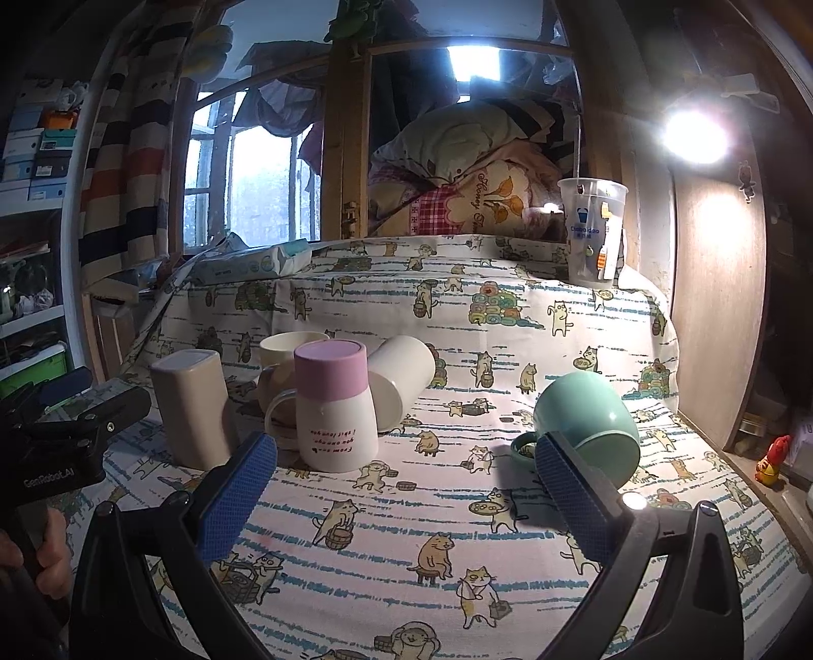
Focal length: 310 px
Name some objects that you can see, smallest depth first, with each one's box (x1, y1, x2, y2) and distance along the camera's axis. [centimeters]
1. mint green mug: [512, 371, 640, 488], 21.7 cm
2. beige cup: [149, 349, 239, 470], 21.9 cm
3. pink and white mug: [265, 339, 379, 473], 24.8 cm
4. beige cup: [257, 332, 329, 428], 30.1 cm
5. white cup: [368, 335, 435, 433], 33.5 cm

